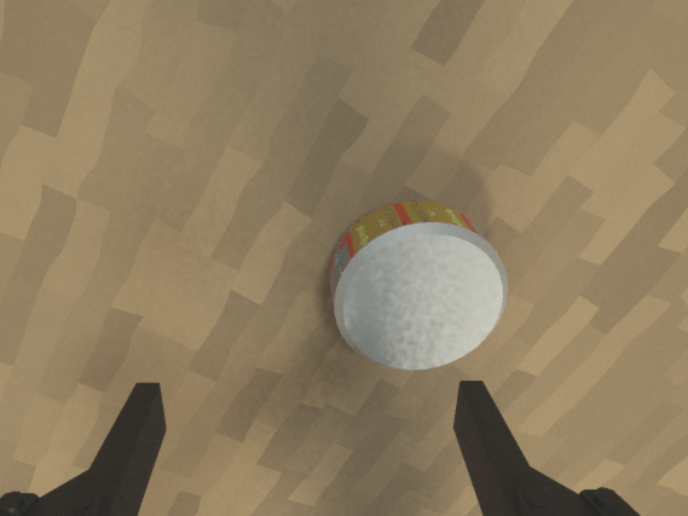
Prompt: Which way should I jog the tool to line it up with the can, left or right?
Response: right

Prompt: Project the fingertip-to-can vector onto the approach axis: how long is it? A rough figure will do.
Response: approximately 9 centimetres

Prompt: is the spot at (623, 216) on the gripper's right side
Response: yep

